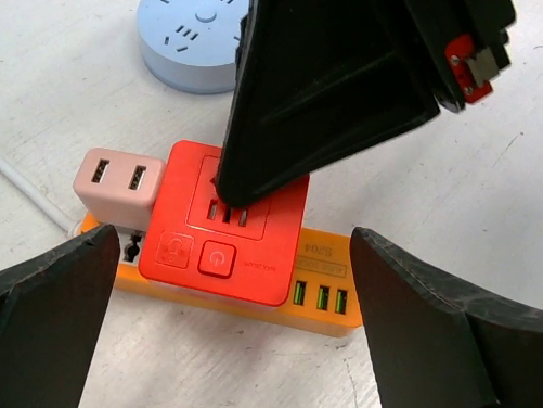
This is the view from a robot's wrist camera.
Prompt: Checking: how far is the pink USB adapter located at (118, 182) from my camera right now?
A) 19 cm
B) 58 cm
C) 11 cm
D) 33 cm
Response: A

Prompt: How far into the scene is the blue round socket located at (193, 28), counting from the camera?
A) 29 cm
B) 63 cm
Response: A

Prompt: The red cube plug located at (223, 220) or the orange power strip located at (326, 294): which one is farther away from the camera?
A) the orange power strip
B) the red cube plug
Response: A

